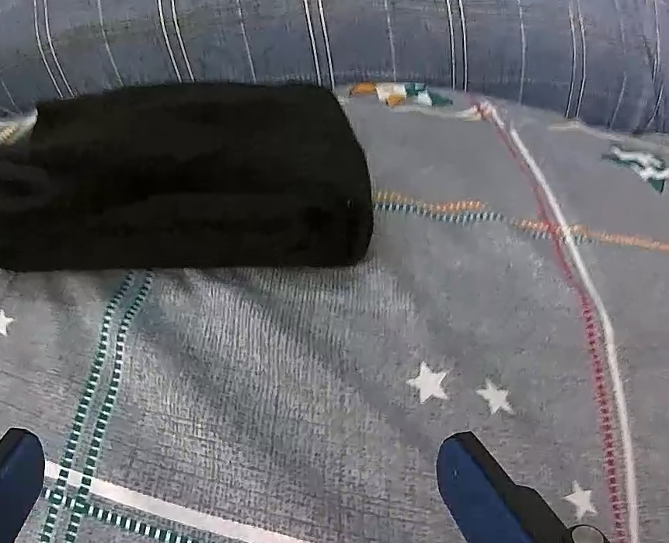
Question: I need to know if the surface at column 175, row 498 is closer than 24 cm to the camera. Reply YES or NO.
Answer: YES

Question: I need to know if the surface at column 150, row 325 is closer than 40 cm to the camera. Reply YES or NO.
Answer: YES

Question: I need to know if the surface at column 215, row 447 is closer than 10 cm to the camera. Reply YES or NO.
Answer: NO

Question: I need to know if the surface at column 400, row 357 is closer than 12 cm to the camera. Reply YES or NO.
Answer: NO

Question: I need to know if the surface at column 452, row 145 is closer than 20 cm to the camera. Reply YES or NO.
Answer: NO

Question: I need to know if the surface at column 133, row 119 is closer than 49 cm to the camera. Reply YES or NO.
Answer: YES

